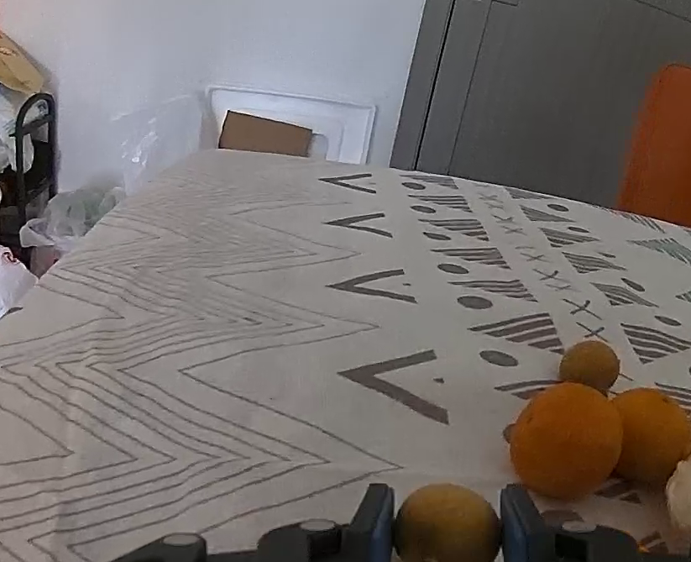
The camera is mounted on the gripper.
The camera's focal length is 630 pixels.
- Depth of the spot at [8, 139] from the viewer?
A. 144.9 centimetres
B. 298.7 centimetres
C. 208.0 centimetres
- A. 144.9 centimetres
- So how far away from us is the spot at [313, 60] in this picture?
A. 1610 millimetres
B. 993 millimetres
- A. 1610 millimetres
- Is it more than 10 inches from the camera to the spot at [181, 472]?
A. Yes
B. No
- B. No
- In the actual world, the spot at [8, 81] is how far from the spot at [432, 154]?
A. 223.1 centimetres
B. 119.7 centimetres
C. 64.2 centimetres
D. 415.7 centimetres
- B. 119.7 centimetres
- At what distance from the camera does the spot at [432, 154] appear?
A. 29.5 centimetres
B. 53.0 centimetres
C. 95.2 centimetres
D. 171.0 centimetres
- D. 171.0 centimetres
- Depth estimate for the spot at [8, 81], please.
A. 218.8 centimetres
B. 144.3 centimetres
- B. 144.3 centimetres
